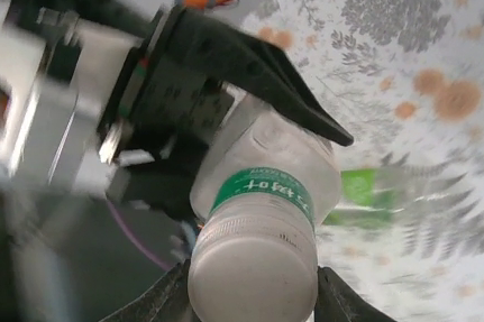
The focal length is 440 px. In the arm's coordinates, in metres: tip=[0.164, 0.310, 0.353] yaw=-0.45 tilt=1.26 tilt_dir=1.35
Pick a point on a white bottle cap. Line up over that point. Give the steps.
White bottle cap: pixel (250, 274)
Where the gripper would land: (255, 272)
Gap right in the picture: about 0.012 m
Gap up in the picture: about -0.004 m
Picture right, in the arm's axes = (cos(yaw), sin(yaw)) = (cos(-0.45), sin(-0.45)) = (0.900, -0.435)
Picture up, in the arm's axes = (-sin(yaw), cos(yaw)) = (0.435, 0.900)
Move = gap right * picture right + gap up * picture up = 0.012 * (0.900, -0.435) + (-0.004) * (0.435, 0.900) = (0.009, -0.009) m
Target = tip + move = (0.164, 0.310) + (0.009, -0.009) = (0.173, 0.301) m
Distance to move = sqrt(0.009^2 + (-0.009)^2) = 0.013 m
Lined up before moving (within 0.02 m)? 0.013 < 0.02, so yes
